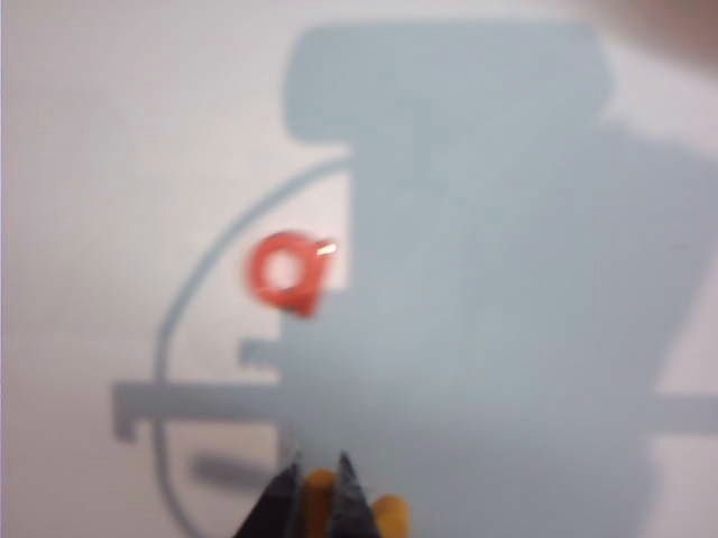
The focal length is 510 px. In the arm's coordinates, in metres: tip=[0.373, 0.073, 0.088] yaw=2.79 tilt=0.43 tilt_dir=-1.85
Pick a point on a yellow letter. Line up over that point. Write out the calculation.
Yellow letter: pixel (320, 493)
Spot straight below the gripper: (344, 372)
Gap right in the picture ≈ 0.000 m
Gap up in the picture ≈ -0.006 m
Picture right, in the arm's axes = (cos(yaw), sin(yaw)) = (cos(2.79), sin(2.79)) = (-0.939, 0.344)
Picture up, in the arm's axes = (-sin(yaw), cos(yaw)) = (-0.344, -0.939)
Move = gap right × picture right + gap up × picture up = 0.000 × (-0.939, 0.344) + (-0.006) × (-0.344, -0.939) = (0.002, 0.006) m
New position = tip + move = (0.373, 0.073) + (0.002, 0.006) = (0.375, 0.079) m
Distance to move = √(0.002² + 0.006²) = 0.006 m
Lined up before the move (within 0.02 m)? 0.006 < 0.02, so yes
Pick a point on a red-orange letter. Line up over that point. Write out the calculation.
Red-orange letter: pixel (290, 272)
Spot straight below the gripper: (344, 372)
Gap right in the picture ≈ -0.015 m
Gap up in the picture ≈ 0.030 m
Picture right, in the arm's axes = (cos(yaw), sin(yaw)) = (cos(2.79), sin(2.79)) = (-0.939, 0.344)
Picture up, in the arm's axes = (-sin(yaw), cos(yaw)) = (-0.344, -0.939)
Move = gap right × picture right + gap up × picture up = -0.015 × (-0.939, 0.344) + 0.030 × (-0.344, -0.939) = (0.004, -0.033) m
New position = tip + move = (0.373, 0.073) + (0.004, -0.033) = (0.377, 0.040) m
Distance to move = √(0.004² + (-0.033)²) = 0.033 m
Lined up before the move (within 0.02 m)? 0.033 ≥ 0.02, so no
